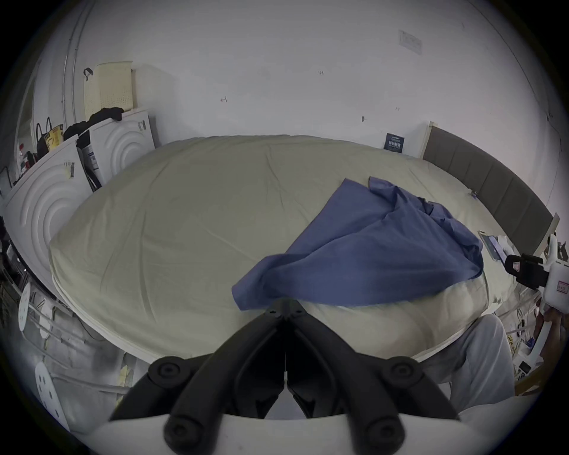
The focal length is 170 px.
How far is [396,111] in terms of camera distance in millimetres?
878

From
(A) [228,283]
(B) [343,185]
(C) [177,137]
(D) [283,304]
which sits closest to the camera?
(D) [283,304]

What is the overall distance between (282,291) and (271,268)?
0.041 m

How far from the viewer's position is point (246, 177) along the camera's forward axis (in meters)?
0.475

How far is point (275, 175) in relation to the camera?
48.5 cm

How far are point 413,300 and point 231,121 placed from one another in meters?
1.328

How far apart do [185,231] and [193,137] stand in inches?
45.53

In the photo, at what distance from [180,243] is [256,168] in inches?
13.67

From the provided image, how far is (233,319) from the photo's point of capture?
0.194 metres

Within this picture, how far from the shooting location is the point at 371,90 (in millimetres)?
810

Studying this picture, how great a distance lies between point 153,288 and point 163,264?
0.160 feet

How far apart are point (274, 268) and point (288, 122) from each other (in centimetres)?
110.4

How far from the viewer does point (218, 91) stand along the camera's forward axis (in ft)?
2.797

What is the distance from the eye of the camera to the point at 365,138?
3.481 feet

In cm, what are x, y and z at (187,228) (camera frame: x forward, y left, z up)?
(31.1, 20.0, -0.1)

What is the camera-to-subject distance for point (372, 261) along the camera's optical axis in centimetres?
24.7

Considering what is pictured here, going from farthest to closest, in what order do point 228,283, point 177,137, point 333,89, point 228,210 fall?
point 177,137
point 333,89
point 228,210
point 228,283

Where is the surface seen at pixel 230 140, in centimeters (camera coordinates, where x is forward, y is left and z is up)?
(86.4, 31.5, 51.2)

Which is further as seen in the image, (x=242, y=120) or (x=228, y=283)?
(x=242, y=120)

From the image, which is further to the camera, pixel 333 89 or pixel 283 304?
pixel 333 89

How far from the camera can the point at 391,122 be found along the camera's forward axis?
94.4 centimetres

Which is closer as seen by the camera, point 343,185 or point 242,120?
point 343,185

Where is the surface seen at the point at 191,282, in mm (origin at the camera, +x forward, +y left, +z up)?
(227, 144, -83)
